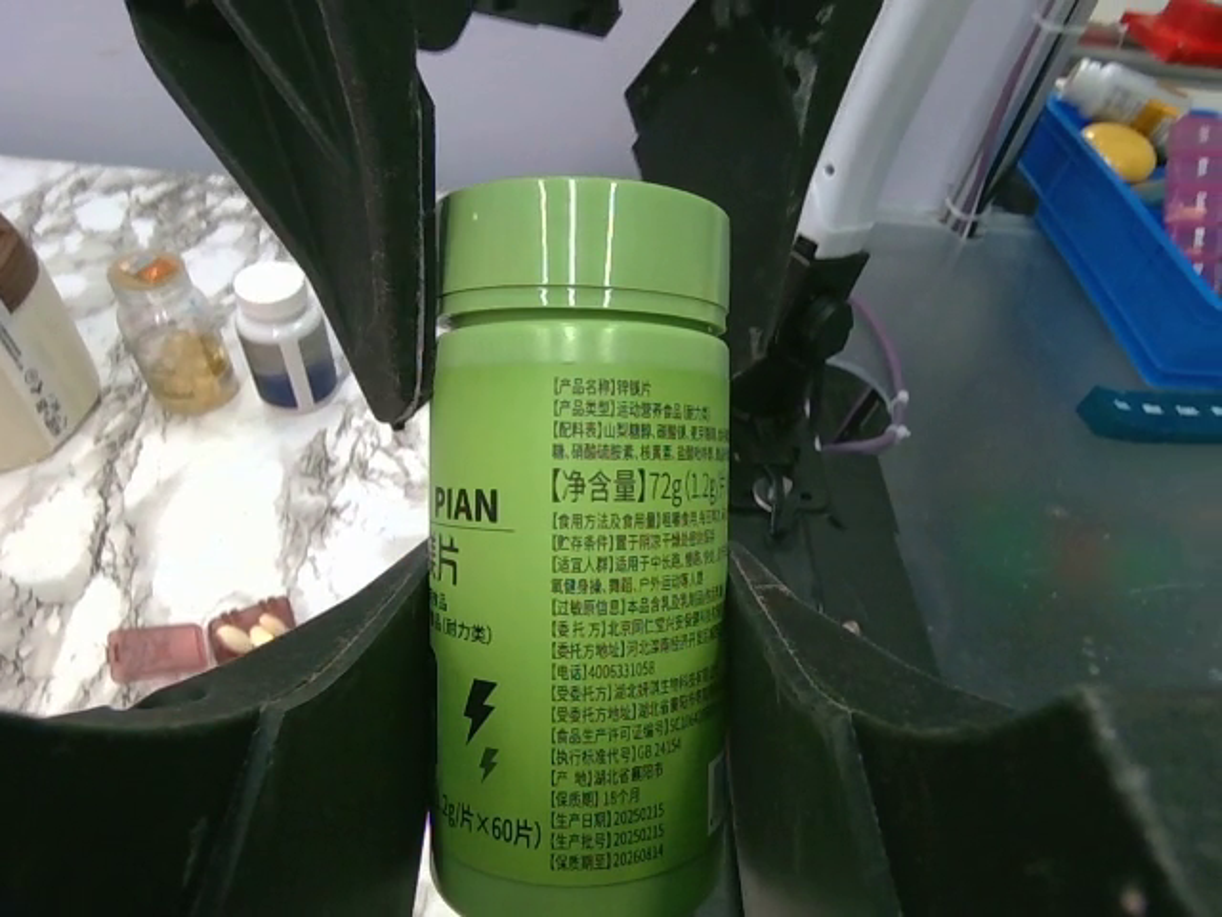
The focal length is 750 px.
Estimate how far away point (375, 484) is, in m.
0.46
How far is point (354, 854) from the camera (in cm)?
9.0
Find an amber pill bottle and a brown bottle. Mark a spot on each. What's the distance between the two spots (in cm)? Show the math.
Amber pill bottle: pixel (168, 333), depth ≈ 43.4 cm
Brown bottle: pixel (29, 375), depth ≈ 41.0 cm
Gap in the image plane ≈ 6.9 cm
Depth gap = 43.4 - 41.0 = 2.4 cm
Distance = sqrt(gap in the image plane^2 + depth gap^2) = sqrt(6.9^2 + 2.4^2) = 7.3 cm
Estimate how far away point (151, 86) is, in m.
0.63
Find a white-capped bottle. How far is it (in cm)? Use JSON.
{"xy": [289, 333], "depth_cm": 43.9}
